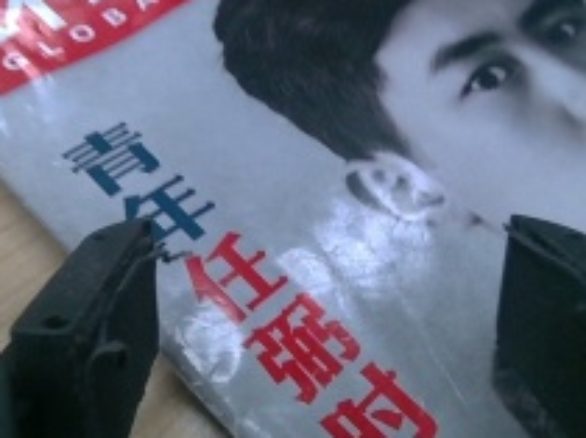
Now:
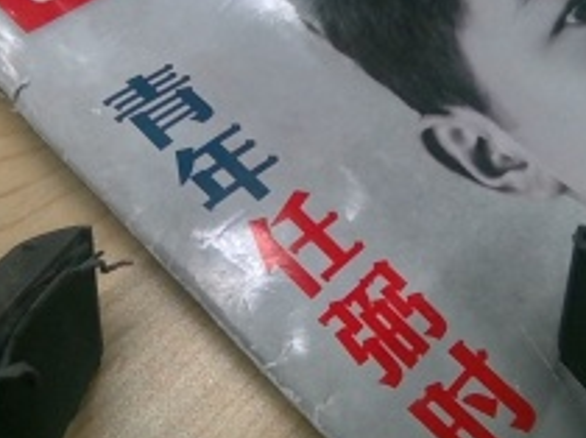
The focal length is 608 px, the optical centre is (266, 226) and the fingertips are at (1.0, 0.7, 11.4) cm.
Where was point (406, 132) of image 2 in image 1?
[331, 178]
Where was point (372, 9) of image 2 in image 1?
[303, 78]
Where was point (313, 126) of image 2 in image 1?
[248, 177]
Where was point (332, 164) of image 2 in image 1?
[263, 210]
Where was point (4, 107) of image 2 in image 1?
out of view
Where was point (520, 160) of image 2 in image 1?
[437, 196]
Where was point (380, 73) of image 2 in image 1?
[310, 128]
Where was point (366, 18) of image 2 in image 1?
[298, 84]
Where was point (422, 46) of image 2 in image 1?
[348, 104]
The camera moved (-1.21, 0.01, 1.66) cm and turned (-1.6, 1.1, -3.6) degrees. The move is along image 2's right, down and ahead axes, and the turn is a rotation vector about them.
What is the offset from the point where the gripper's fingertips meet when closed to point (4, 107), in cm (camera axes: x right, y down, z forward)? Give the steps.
In image 1: out of view, so can't triangulate
Depth: about 12.4 cm
Right of the camera = (x - centre x) * depth / focal length = (4 - 266) * 12.4 / 608 = -5.3 cm
Down from the camera = (y - centre y) * depth / focal length = (107 - 226) * 12.4 / 608 = -2.4 cm
From the fingertips = (right, down, depth) - fingertips = (-5.3, -2.4, 12.4) - (1.0, 0.7, 11.4) = (-6.3, -3.1, 1.0) cm
Between the fingers? no
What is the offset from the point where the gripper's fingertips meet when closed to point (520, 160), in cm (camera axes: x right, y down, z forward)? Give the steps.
In image 1: (437, 196)
Lens distortion: small
Corrected for the turn = (437, 196) rotated by (1.6, -1.1, 3.6) degrees = (427, 190)
Shift in x = 427 - 520 = -93 px
Pixels from centre = 427 - 266 = 161 px
Depth = (focal length * move right - pixels from centre * move ahead) / shift = (608 * (-1.21) - 161 * 1.66) / (-93) = (-735.68 - 267.26) / (-93) = -1002.94 / (-93) = 10.8 cm
Right of the camera = (x - centre x) * depth / focal length = (520 - 266) * 10.8 / 608 = 4.5 cm
Down from the camera = (y - centre y) * depth / focal length = (160 - 226) * 10.8 / 608 = -1.2 cm
From the fingertips = (right, down, depth) - fingertips = (4.5, -1.2, 10.8) - (1.0, 0.7, 11.4) = (3.5, -1.9, -0.6) cm
Between the fingers? no
